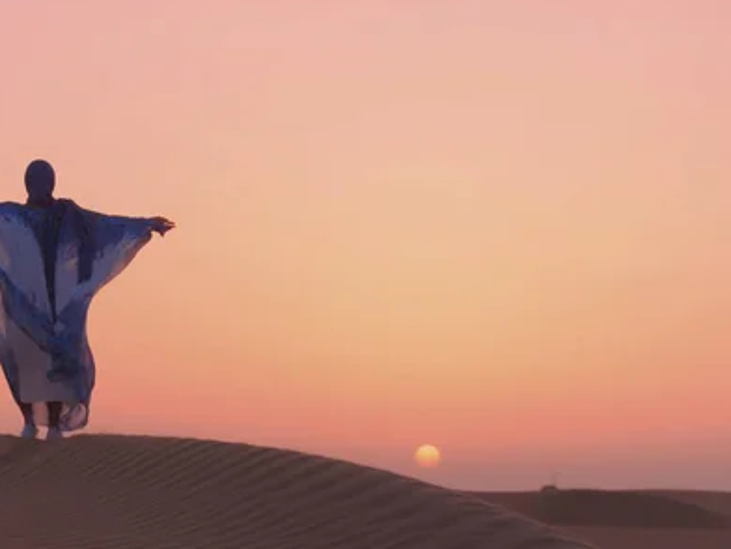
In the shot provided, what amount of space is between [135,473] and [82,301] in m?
2.42

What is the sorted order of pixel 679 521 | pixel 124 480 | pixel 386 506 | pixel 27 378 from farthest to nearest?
1. pixel 679 521
2. pixel 27 378
3. pixel 124 480
4. pixel 386 506

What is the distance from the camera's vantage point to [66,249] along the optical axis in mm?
11626

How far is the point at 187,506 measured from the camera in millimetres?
8577

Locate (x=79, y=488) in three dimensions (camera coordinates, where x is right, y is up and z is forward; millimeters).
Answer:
(-2088, -1558, 9547)

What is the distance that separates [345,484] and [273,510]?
1.54ft

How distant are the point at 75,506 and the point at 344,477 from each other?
2076 mm

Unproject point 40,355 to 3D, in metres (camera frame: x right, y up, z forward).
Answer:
(-2.84, -0.71, 11.42)

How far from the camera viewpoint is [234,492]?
8572 mm

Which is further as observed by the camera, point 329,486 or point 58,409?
point 58,409

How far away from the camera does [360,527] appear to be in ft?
24.0

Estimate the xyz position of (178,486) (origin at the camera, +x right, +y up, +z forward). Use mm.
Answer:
(-1295, -1463, 9066)

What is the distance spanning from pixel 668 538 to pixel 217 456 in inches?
371

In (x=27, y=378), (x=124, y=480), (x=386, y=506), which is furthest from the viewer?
(x=27, y=378)

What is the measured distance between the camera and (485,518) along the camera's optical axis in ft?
23.2

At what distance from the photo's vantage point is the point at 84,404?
38.1 ft

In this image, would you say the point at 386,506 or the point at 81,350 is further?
the point at 81,350

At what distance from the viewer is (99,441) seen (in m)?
10.8

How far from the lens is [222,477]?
8944 millimetres

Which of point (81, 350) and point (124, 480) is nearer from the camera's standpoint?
point (124, 480)

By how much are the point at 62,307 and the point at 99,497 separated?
2.74 metres

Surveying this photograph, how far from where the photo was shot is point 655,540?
55.5ft

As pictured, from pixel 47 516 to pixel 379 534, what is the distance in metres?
2.73
